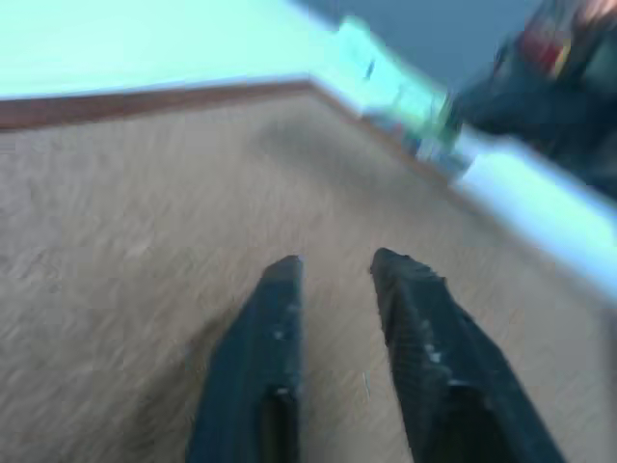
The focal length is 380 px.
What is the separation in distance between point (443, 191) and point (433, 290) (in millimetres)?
187

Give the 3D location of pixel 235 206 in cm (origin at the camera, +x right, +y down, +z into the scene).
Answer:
(-3.0, -1.1, 15.4)

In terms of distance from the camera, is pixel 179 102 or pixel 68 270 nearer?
pixel 68 270

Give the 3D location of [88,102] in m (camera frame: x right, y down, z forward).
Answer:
(-0.097, -0.059, 0.164)

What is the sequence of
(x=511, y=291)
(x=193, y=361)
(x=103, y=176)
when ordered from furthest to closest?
1. (x=511, y=291)
2. (x=103, y=176)
3. (x=193, y=361)

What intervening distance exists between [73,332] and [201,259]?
0.043m

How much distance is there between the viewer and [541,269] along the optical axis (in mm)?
222

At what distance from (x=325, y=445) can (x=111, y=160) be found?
12.7cm

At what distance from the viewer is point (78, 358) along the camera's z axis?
0.303 feet

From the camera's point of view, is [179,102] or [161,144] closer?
[161,144]

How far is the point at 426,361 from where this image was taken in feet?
0.204

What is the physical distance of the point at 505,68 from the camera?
158mm

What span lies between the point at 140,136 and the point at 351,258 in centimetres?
10.6

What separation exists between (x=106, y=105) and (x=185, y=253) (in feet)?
0.297

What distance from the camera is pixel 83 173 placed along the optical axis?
136mm

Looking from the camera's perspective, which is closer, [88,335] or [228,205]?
[88,335]

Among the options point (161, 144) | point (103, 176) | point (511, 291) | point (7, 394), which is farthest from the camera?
point (511, 291)

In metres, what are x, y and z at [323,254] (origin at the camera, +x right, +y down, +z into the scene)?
(0.006, 0.008, 0.154)

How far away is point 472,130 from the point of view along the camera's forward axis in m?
0.160

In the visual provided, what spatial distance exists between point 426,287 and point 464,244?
146 millimetres

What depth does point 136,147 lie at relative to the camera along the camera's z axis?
0.158 metres

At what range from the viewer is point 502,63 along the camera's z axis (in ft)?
0.533

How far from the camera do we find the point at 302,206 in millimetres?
172
